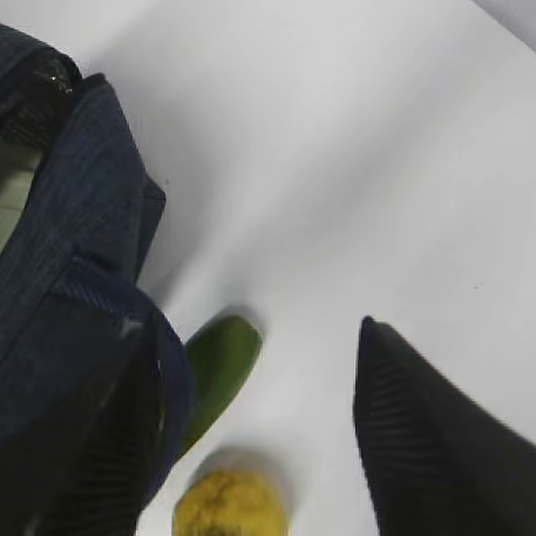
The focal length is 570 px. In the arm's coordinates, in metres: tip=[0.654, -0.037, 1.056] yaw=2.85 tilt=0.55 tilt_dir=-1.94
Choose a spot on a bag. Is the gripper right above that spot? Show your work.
Bag: at (6, 183)
Where the gripper would land: (231, 332)
Offset right in the image ≈ -0.124 m
Offset up in the image ≈ 0.083 m
Image right, in the arm's axes = (cos(yaw), sin(yaw)) = (cos(2.85), sin(2.85)) = (-0.958, 0.287)
Image up, in the arm's axes = (-sin(yaw), cos(yaw)) = (-0.287, -0.958)
Move = offset right · image right + offset up · image up = -0.124 · (-0.958, 0.287) + 0.083 · (-0.287, -0.958) = (0.095, -0.115) m
New position = tip + move = (0.654, -0.037) + (0.095, -0.115) = (0.749, -0.152) m
Length of the move = √(0.095² + (-0.115)²) = 0.149 m
Lined up (within 0.02 m)? 0.149 ≥ 0.02, so no
